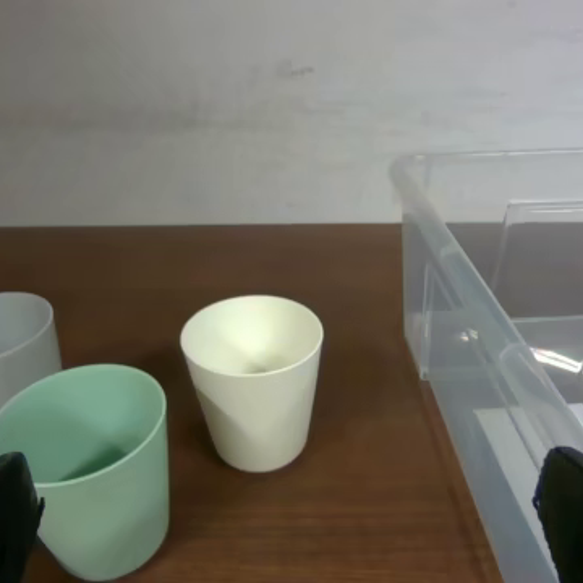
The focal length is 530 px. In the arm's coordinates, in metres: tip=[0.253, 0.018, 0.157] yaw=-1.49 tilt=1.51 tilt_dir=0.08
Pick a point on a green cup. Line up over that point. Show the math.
Green cup: pixel (85, 421)
Spot straight below the gripper: below the picture
Offset right in the picture ≈ -0.113 m
Offset up in the picture ≈ 0.140 m
Picture right, in the arm's axes = (cos(yaw), sin(yaw)) = (cos(-1.49), sin(-1.49)) = (0.081, -0.997)
Picture up, in the arm's axes = (-sin(yaw), cos(yaw)) = (0.997, 0.081)
Move = offset right × picture right + offset up × picture up = -0.113 × (0.081, -0.997) + 0.140 × (0.997, 0.081) = (0.130, 0.124) m
New position = tip + move = (0.253, 0.018) + (0.130, 0.124) = (0.383, 0.142) m
Length of the move = √(0.130² + 0.124²) = 0.180 m
Lined up already (within 0.02 m)? 0.180 ≥ 0.02, so no
